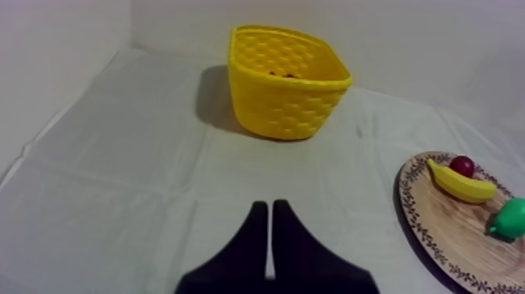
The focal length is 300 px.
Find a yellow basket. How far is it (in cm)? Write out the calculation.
Position in the image: (283, 105)
Opposite edges: (229, 76), (343, 92)
Apparent size = √((343 - 229)² + (92 - 76)²) = 115 px
Physical size ≈ 16.8 cm
Distance from the camera = focal length × physical size / apparent size = 300 × 16.8 / 115 = 43.8 cm
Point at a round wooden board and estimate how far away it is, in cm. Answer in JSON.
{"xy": [482, 260], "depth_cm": 33.1}
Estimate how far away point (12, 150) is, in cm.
32.4
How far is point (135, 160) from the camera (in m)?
0.386
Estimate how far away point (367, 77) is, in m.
0.677
